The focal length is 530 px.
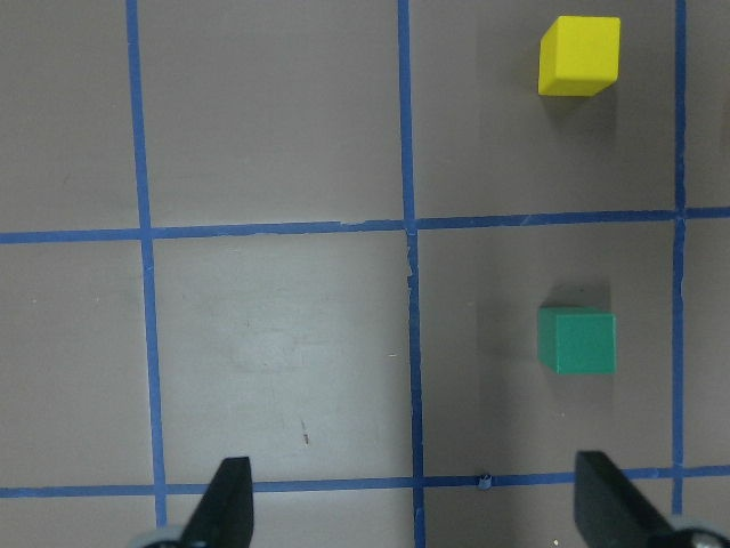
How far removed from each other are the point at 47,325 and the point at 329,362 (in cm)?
26.0

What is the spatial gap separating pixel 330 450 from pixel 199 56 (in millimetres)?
373

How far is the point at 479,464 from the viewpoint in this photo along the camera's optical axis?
489 millimetres

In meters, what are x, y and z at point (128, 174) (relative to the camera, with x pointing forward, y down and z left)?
(0.474, -0.091, 0.215)

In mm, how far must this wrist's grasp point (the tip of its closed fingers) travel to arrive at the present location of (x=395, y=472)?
352

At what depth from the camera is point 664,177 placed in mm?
470

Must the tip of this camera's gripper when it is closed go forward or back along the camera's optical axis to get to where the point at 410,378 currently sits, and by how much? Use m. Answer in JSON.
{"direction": "forward", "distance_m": 0.324}

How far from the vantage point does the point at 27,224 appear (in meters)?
0.477

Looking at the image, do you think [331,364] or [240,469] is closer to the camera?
[240,469]

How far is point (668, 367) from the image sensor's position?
0.481 m

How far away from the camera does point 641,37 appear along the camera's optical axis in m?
0.462

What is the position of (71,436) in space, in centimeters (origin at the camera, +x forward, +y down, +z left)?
(49.0, 14.9, 27.5)

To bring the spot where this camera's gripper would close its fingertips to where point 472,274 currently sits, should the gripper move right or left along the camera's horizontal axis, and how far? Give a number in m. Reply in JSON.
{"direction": "right", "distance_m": 0.082}

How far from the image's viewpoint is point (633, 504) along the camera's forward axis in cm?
11.5

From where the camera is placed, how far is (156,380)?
486 mm

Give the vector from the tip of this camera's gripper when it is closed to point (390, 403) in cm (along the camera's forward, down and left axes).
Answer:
(32.5, 5.9, -0.8)

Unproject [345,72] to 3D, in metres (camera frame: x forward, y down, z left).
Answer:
(0.466, -0.179, 0.020)

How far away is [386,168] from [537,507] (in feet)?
1.122

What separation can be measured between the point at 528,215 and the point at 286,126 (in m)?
0.230

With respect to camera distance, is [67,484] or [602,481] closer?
[602,481]

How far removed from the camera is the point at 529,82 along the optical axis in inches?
18.33

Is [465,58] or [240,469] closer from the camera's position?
[240,469]

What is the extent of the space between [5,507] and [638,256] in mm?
630

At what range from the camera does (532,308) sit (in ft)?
1.571

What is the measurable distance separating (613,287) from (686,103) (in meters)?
0.174
